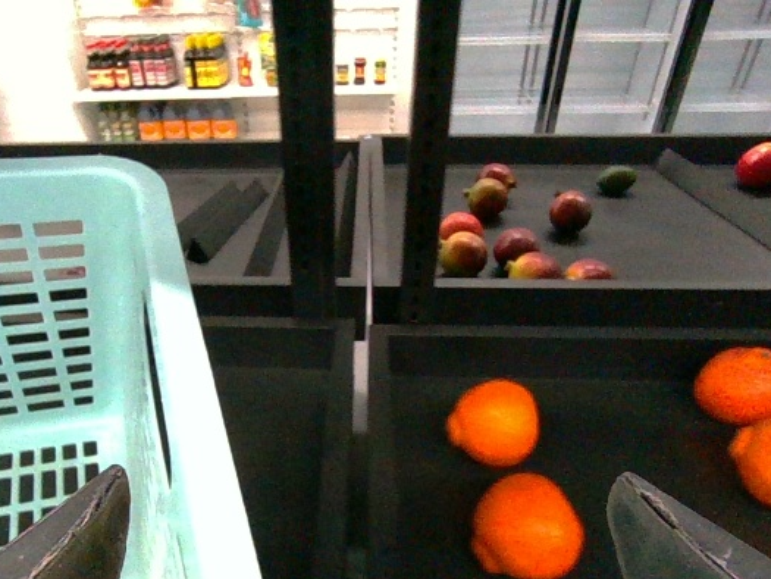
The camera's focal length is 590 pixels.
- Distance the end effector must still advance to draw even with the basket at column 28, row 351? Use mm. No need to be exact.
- 243 millimetres.
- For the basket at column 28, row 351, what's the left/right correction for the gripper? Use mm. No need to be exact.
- I'd say 193 millimetres to the left.
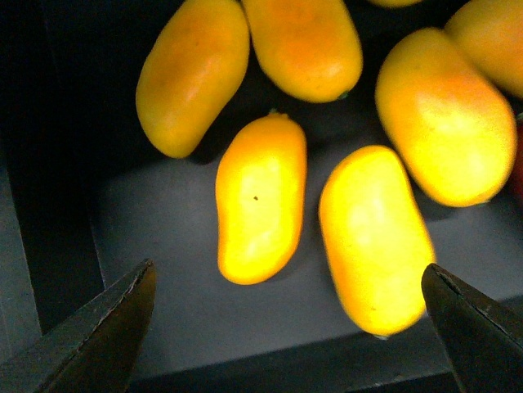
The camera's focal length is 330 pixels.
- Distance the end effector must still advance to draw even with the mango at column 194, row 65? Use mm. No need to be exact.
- 150 millimetres.
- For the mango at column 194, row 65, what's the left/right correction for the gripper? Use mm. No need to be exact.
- I'd say 52 millimetres to the left.
